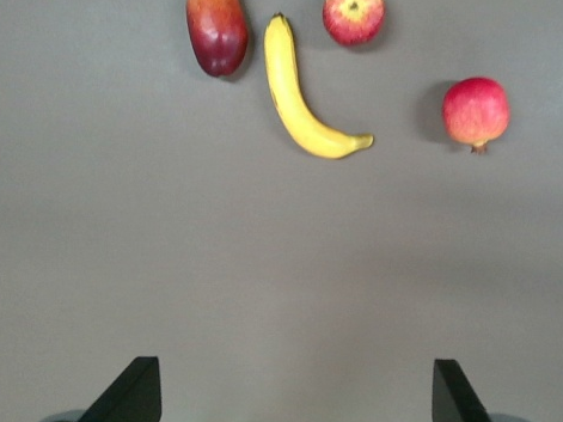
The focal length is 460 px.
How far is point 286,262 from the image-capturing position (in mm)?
635

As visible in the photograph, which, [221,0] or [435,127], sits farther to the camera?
[435,127]

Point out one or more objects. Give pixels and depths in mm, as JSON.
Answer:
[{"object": "banana", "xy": [299, 96], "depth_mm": 557}]

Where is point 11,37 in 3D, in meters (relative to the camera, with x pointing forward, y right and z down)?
(0.619, -0.342, -0.221)

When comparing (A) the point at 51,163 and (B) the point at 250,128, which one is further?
(A) the point at 51,163

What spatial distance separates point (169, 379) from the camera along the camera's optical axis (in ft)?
2.29

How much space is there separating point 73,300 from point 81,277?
3.8cm

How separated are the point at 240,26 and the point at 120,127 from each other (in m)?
0.21

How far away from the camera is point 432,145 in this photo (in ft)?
1.89

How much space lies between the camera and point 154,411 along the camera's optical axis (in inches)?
6.03

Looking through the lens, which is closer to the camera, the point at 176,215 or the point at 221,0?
the point at 221,0

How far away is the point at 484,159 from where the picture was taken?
0.57 m

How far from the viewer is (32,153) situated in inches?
25.59

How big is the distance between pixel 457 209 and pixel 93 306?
1.725ft

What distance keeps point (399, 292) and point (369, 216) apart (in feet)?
0.37

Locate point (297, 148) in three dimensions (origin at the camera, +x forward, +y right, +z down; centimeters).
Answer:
(60.1, 2.1, -8.1)

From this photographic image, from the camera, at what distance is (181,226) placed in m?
0.65

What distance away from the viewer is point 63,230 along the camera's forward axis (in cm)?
66.9
